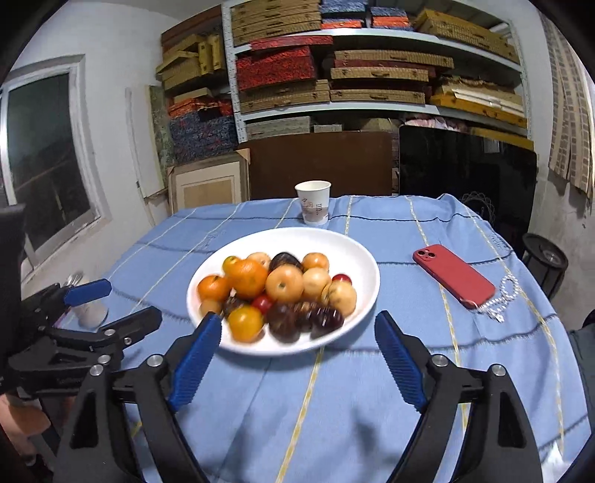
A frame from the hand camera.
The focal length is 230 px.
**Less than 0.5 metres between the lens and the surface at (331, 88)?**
no

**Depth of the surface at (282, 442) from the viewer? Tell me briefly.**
Depth: 0.148 metres.

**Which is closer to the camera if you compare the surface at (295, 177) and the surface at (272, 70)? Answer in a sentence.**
It looks like the surface at (272, 70) is nearer.

